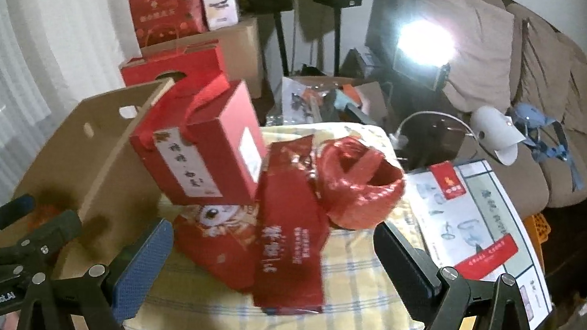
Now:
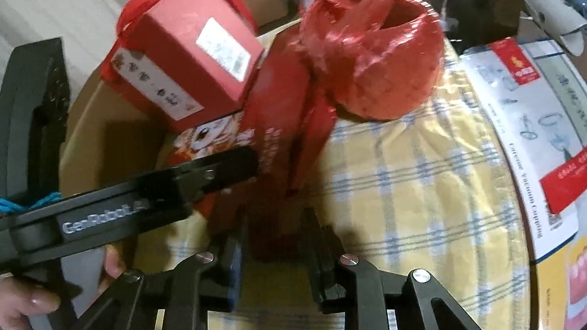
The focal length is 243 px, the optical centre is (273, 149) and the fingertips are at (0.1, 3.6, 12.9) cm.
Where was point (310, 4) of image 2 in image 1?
[325, 145]
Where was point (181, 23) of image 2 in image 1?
[235, 133]
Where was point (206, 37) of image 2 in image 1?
[243, 145]
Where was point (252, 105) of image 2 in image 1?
[271, 208]
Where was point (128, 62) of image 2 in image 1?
[173, 142]
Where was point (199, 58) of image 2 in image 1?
[239, 163]
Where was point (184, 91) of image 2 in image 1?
[213, 181]
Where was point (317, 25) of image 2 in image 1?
[333, 168]
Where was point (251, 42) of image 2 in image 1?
[262, 148]
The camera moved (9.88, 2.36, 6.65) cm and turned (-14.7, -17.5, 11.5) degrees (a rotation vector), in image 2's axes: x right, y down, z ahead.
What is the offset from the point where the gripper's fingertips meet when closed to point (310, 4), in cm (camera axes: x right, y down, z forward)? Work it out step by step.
Same point in image 1: (325, 145)
Lens distortion: large, but it has little effect on this depth
With the camera's turn undone = (325, 145) rotated by (14.7, 17.5, -11.5) degrees = (406, 55)
Parallax in x = 406 − 310 = 96 px
Pixels from centre = 406 − 273 = 133 px
Depth = (focal length × move right − pixels from centre × move ahead) ÷ parallax = (243 × 9.88 − 133 × 6.65) ÷ 96 = (2400.84 − 884.45) ÷ 96 = 1516.39 ÷ 96 = 15.8 cm
Right of the camera ≈ 2.8 cm
Down from the camera ≈ -10.9 cm
Offset = (right, down, depth) − fingertips = (2.8, -10.9, 15.8) − (0.1, 3.6, 12.9) = (2.7, -14.5, 2.9) cm
Between the fingers? no
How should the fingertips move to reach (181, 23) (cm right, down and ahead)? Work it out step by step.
Same point in image 1: (235, 133)
Lens distortion: too large to triangulate
Estimated depth ≈ 16.7 cm
Right of the camera ≈ -7.5 cm
Down from the camera ≈ -10.2 cm
Offset = (right, down, depth) − fingertips = (-7.5, -10.2, 16.7) − (0.1, 3.6, 12.9) = (-7.6, -13.8, 3.8) cm
Between the fingers? no
